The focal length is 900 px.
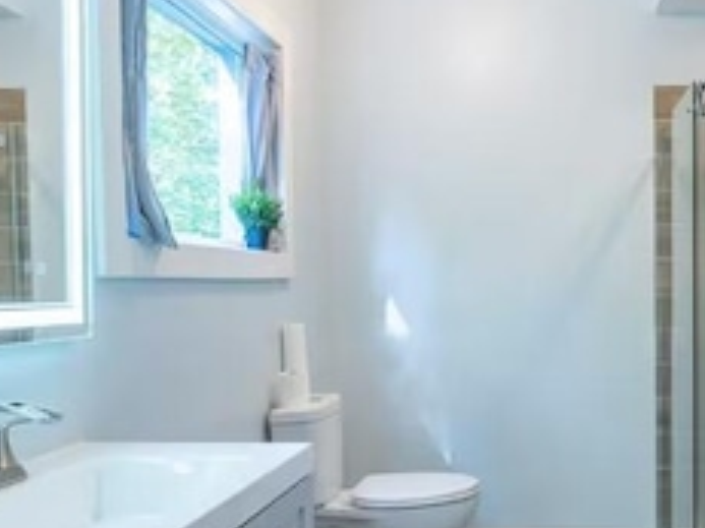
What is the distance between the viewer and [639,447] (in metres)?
3.62

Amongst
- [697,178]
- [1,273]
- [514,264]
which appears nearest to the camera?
[1,273]

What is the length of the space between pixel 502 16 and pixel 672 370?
165 centimetres

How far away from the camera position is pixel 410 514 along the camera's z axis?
9.92ft

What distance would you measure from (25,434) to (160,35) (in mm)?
1182

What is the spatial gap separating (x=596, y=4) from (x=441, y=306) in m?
1.43

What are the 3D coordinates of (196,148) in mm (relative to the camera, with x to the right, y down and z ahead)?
(-418, -335, 2816)

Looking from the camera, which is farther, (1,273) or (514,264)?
(514,264)

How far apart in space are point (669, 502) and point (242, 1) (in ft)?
8.06

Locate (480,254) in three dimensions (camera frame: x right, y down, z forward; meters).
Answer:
(0.56, -0.04, 3.78)

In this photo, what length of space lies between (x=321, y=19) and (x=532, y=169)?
1076 millimetres

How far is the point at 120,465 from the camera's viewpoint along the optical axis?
1.83 m

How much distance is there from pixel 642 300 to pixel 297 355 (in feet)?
4.69

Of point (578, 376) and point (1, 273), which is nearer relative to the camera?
point (1, 273)

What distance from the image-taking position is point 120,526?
53.7 inches

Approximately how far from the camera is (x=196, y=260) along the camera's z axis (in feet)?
8.29

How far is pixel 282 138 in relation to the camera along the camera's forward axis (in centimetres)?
333

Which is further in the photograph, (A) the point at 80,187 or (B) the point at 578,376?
(B) the point at 578,376

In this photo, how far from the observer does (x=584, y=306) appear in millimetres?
3670

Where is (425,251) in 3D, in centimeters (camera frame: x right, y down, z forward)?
(33, -5, 383)

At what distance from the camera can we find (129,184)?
2.18 m

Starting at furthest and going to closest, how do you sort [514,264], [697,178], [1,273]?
[514,264]
[697,178]
[1,273]

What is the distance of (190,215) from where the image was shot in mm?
2743
